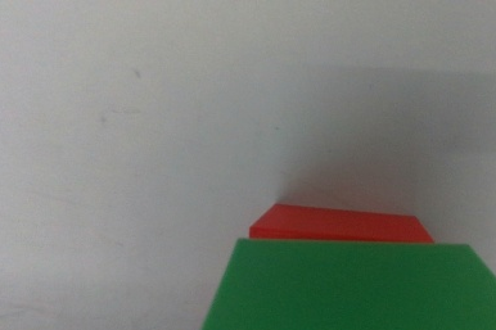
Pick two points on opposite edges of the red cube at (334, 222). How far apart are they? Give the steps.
Real size ≈ 5.6 cm
Endpoints: (256, 220), (422, 225)
Size in pixels = √((422 − 256)² + (225 − 220)²) = 166 px
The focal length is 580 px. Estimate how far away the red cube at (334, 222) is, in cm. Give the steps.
Distance from the camera = focal length × real size ÷ size in pixels = 580 × 5.6 ÷ 166 = 19.6 cm
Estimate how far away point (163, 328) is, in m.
0.214
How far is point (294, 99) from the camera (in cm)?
19.6
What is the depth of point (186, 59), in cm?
19.4
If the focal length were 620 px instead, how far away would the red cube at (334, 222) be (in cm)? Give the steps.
Distance from the camera = focal length × real size ÷ size in pixels = 620 × 5.6 ÷ 166 = 20.9 cm
